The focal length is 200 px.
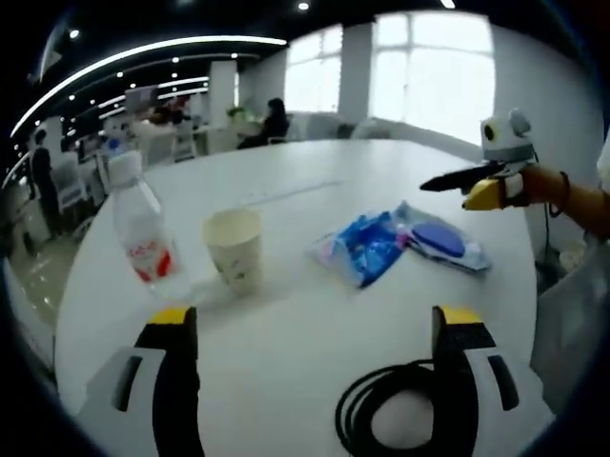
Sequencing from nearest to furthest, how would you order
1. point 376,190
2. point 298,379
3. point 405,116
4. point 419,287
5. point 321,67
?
point 298,379, point 419,287, point 376,190, point 405,116, point 321,67

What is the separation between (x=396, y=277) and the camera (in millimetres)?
250

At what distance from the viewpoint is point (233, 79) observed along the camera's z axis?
4.103 meters

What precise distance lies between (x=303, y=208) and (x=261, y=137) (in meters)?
2.396

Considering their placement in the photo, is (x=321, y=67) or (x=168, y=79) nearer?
(x=321, y=67)

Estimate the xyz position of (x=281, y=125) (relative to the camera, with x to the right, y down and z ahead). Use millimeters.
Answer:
(-408, -1269, 2387)

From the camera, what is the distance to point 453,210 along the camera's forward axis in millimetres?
442

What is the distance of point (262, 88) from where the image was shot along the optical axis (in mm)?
4391

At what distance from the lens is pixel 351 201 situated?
17.43 inches

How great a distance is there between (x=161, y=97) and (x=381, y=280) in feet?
21.182

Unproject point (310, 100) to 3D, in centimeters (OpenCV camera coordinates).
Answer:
(-5.6, -236.2, 339.0)

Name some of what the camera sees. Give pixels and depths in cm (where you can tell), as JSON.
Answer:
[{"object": "coiled black cable", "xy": [379, 402]}, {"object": "paper cup", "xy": [233, 248], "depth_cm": 17.6}]

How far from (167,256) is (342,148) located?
3.344 ft

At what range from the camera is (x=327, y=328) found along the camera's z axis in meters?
0.185

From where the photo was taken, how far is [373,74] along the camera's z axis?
2.211 meters

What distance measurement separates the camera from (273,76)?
3969 mm

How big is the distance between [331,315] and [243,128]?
126.06 inches

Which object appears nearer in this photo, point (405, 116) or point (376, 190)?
point (376, 190)
